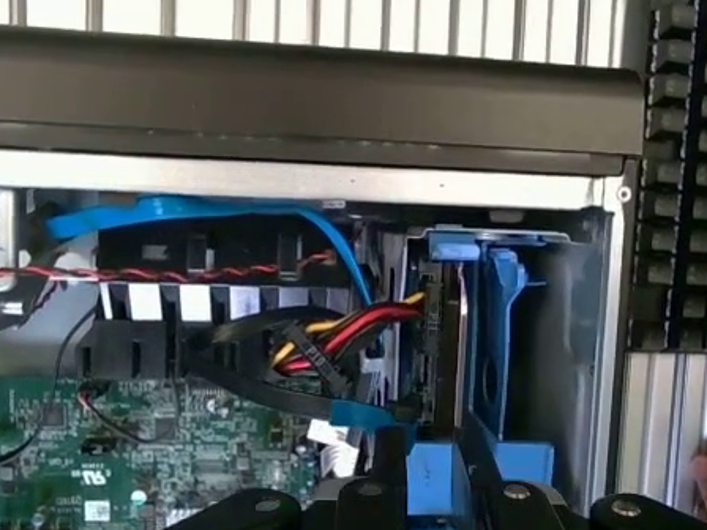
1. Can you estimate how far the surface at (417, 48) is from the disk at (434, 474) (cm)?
Straight-line distance, the disk at (434, 474) to the surface at (417, 48): 25 cm.
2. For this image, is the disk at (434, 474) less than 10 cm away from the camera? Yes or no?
No.
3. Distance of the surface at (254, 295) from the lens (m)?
Measured from the camera, the surface at (254, 295) is 0.27 m away.
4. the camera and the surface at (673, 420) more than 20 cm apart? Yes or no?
Yes.
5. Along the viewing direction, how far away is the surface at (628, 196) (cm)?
The z-distance from the camera to the surface at (628, 196) is 20 cm.
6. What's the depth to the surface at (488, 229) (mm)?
The camera sees the surface at (488, 229) at a depth of 214 mm.
